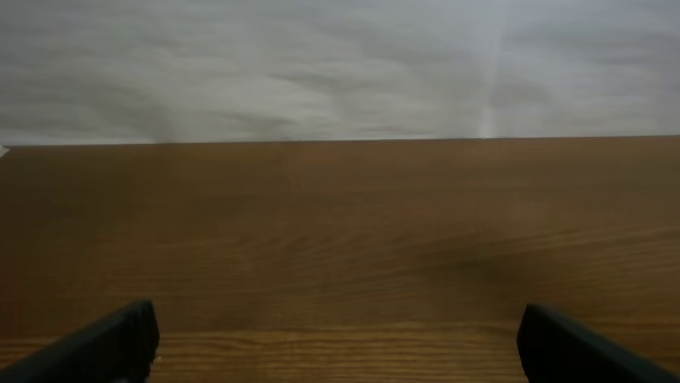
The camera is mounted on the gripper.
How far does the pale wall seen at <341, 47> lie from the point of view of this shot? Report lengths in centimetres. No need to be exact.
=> 57
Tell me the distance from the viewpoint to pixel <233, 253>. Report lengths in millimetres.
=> 388
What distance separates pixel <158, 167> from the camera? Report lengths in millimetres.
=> 549
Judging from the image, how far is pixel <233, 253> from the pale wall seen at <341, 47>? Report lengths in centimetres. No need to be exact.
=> 36
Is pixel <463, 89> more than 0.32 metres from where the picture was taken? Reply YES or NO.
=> YES
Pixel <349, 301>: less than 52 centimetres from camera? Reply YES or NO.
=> YES
